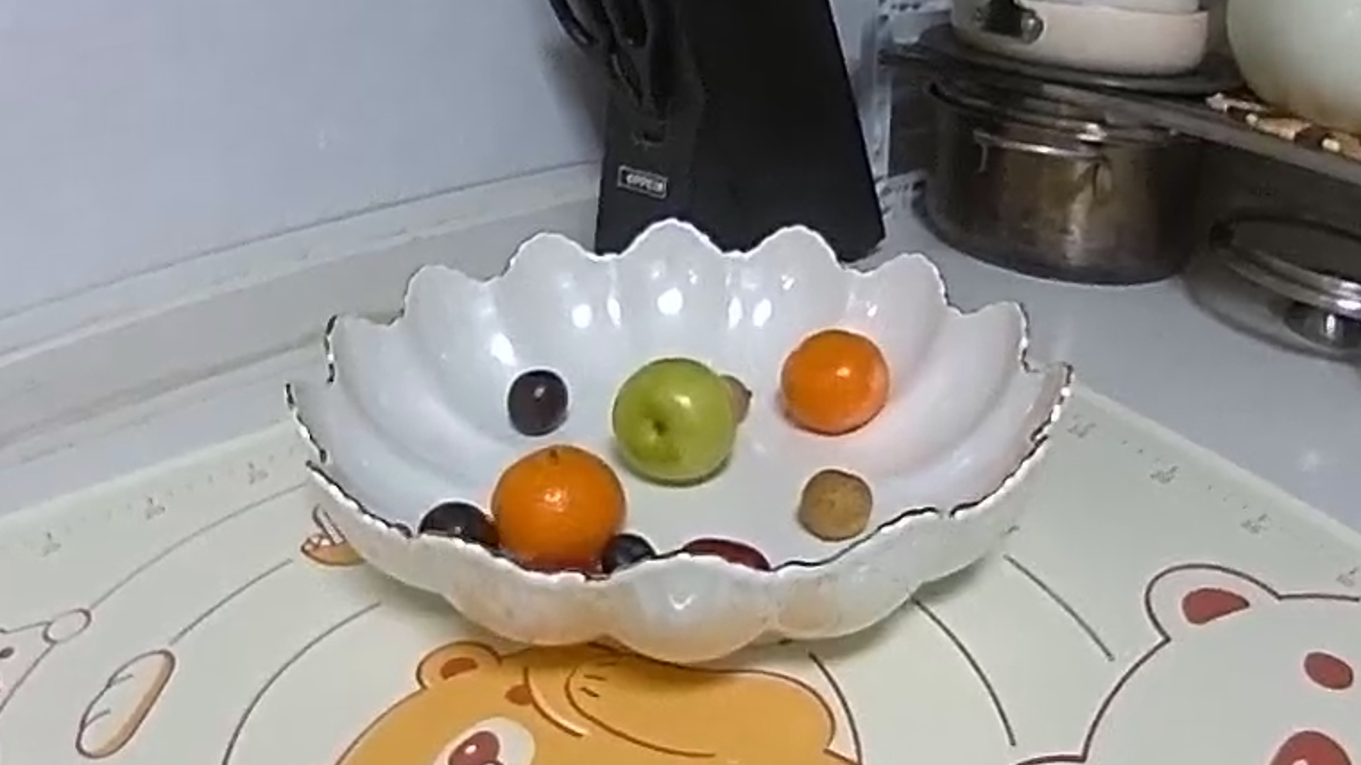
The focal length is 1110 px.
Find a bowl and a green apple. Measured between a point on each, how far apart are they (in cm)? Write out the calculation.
Bowl: at (405, 414), depth: about 45.2 cm
Green apple: at (674, 423), depth: about 41.7 cm
Difference in the image plane: about 11.1 cm
Depth difference = 45.2 - 41.7 = 3.5 cm
Distance = sqrt(difference in the image plane^2 + depth difference^2) = sqrt(11.1^2 + 3.5^2) = 11.6 cm
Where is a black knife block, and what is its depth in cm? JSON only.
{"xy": [754, 147], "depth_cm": 58.5}
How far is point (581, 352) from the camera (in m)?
0.51
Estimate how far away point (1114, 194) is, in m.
0.61
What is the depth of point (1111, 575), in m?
0.39
